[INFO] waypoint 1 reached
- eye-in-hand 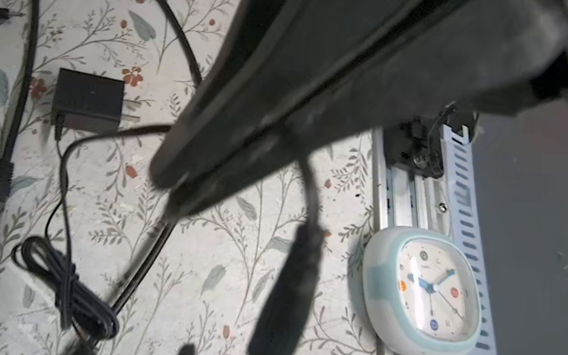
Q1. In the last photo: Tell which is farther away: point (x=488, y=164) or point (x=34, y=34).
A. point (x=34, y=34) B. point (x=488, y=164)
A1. B.

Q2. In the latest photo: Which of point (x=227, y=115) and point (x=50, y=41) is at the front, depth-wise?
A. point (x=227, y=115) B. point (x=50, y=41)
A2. A.

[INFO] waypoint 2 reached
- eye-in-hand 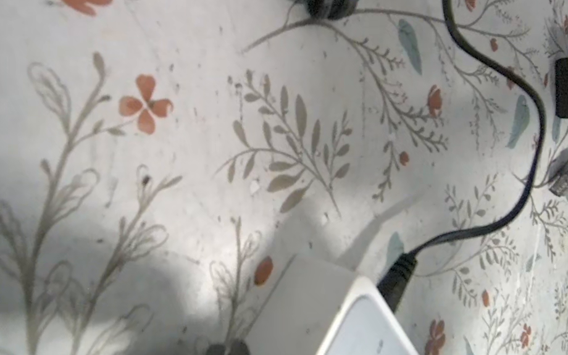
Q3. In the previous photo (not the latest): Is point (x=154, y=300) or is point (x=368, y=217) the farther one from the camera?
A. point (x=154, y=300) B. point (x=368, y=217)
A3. B.

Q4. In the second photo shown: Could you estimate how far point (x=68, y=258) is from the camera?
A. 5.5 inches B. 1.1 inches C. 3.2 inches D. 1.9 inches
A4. C.

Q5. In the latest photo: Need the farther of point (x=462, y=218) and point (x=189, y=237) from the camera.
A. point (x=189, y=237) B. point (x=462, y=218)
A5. B.

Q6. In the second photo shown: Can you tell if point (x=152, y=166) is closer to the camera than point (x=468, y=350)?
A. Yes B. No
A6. A.

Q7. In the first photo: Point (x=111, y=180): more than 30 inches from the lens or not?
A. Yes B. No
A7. B.

